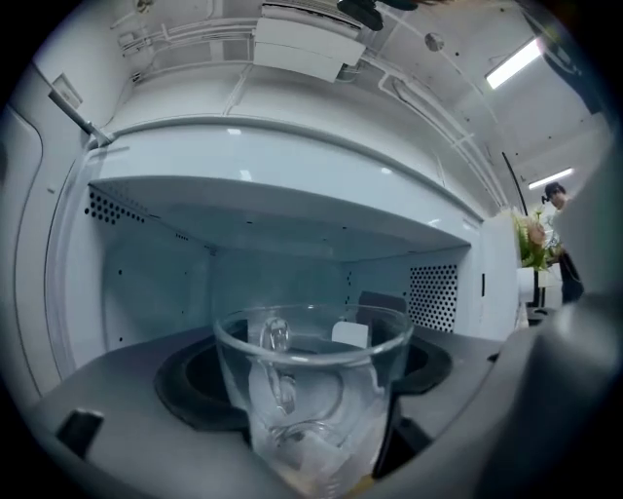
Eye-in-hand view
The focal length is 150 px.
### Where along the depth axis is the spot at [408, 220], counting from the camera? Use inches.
2.9 inches.

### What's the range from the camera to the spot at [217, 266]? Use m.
0.269 metres.

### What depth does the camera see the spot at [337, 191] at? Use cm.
6.2 centimetres.

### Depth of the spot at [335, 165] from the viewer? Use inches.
2.5 inches.

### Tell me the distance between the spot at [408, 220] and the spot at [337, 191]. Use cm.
4.5 centimetres.

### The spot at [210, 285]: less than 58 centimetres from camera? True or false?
True.

